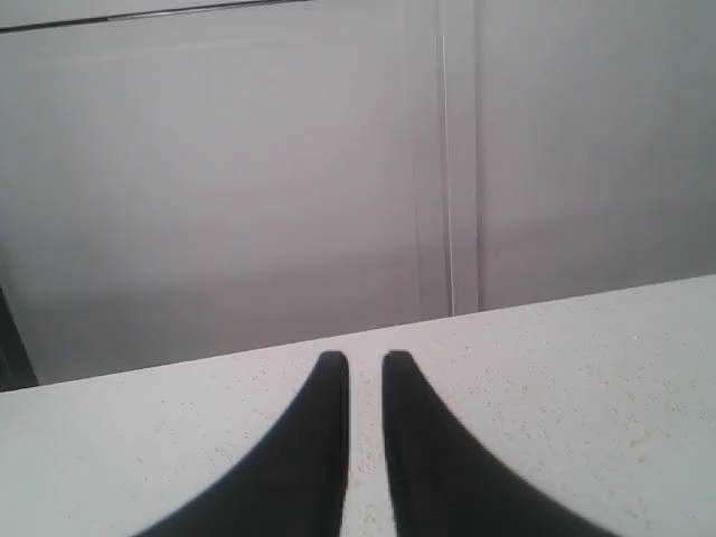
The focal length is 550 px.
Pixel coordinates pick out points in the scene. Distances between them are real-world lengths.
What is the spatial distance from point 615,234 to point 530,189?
0.713 ft

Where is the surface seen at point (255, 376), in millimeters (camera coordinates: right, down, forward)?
(-106, 140, 581)

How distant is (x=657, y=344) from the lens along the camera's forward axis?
54.9 centimetres

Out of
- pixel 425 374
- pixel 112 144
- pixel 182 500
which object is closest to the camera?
pixel 182 500

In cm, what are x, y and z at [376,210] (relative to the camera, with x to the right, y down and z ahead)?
(3.7, -6.1, 102.2)

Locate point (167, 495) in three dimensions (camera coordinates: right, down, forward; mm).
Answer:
(-151, 200, 443)

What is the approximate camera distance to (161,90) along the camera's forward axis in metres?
0.881

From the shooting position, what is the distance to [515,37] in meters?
0.937

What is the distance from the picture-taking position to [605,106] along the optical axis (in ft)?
3.314

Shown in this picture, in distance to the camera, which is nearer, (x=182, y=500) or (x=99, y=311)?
(x=182, y=500)

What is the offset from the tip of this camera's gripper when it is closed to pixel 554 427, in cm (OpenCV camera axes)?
(16.2, 12.1, 34.1)

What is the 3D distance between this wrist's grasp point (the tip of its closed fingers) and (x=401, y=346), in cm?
49.0

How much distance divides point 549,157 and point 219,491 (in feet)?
3.446

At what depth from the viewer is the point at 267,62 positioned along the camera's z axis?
0.892m

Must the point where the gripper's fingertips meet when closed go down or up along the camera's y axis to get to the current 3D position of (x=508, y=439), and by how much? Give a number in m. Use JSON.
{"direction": "down", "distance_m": 0.128}

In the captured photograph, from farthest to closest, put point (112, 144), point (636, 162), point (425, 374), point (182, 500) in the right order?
point (636, 162) → point (112, 144) → point (425, 374) → point (182, 500)

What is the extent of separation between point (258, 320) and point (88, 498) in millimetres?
624

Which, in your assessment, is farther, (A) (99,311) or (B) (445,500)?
(A) (99,311)

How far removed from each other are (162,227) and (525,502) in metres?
0.972

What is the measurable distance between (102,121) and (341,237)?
444 millimetres

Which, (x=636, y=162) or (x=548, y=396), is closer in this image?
(x=548, y=396)

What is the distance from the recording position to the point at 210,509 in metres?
0.064

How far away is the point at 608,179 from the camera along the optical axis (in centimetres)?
106.6

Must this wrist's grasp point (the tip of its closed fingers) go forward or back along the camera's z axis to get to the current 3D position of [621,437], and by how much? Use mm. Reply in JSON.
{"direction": "forward", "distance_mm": 321}

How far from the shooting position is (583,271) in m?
1.137

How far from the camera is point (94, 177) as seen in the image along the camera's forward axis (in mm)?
916

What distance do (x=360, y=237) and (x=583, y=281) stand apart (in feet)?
1.582
